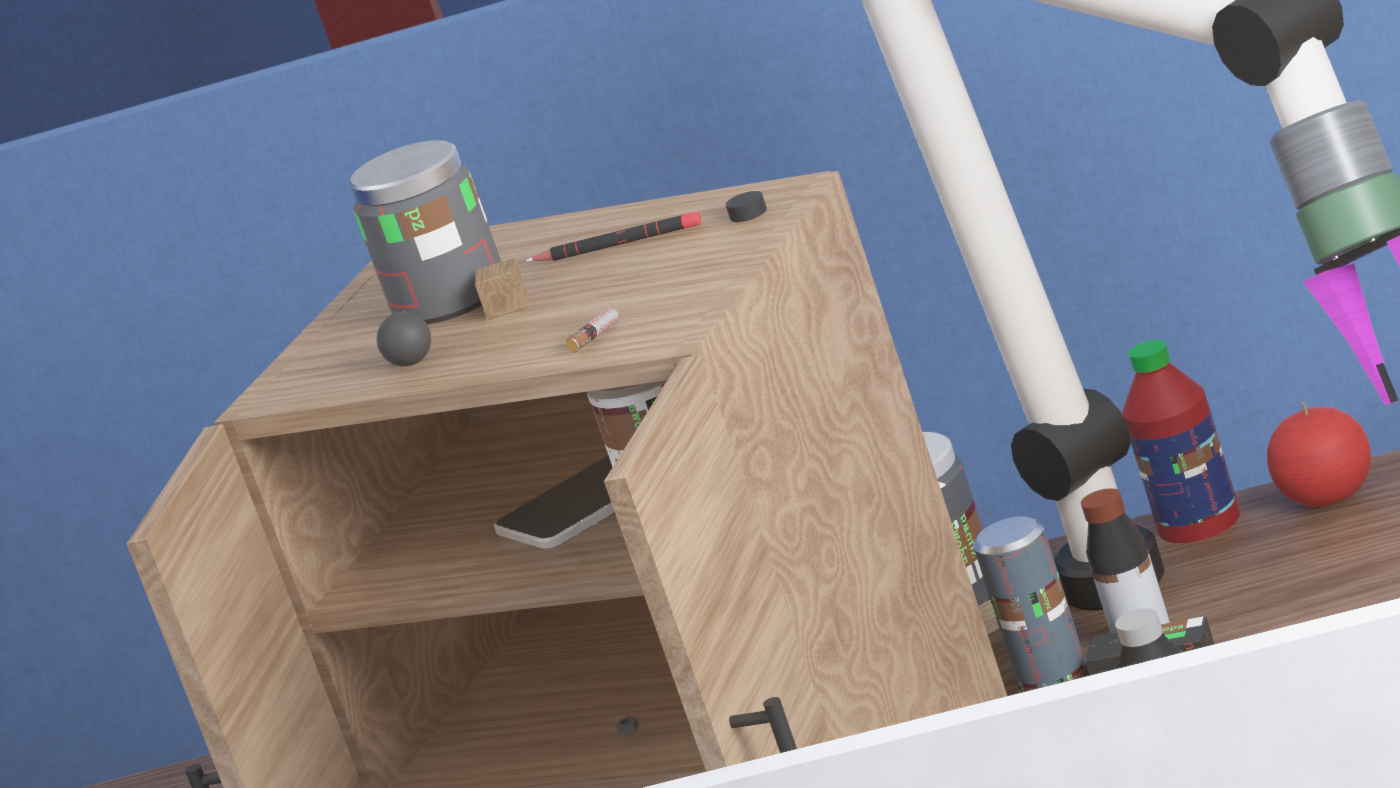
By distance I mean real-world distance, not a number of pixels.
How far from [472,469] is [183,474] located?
0.320 metres

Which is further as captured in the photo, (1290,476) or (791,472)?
(1290,476)

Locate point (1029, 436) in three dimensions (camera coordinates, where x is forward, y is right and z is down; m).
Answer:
(3.303, 0.247, 0.032)

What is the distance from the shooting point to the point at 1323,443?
10.968 ft

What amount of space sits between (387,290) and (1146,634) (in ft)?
1.860

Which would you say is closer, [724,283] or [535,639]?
[724,283]

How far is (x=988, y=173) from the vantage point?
10.665 feet

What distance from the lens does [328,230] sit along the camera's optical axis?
3.775 m

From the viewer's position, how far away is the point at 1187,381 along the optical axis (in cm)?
337.6

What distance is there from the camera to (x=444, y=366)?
9.503ft

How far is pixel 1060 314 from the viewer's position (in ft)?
12.337

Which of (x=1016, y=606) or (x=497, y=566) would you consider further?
(x=1016, y=606)

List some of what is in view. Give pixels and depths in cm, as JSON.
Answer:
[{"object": "battery", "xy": [592, 330], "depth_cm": 285.0}, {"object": "jar", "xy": [423, 229], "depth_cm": 294.8}]

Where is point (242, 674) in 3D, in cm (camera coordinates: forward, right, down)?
(287.7, -29.9, 18.4)

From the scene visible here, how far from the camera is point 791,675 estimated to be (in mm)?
2824

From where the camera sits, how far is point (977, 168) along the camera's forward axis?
3245 millimetres

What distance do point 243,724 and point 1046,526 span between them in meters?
1.150

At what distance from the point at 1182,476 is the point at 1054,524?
46.6 cm
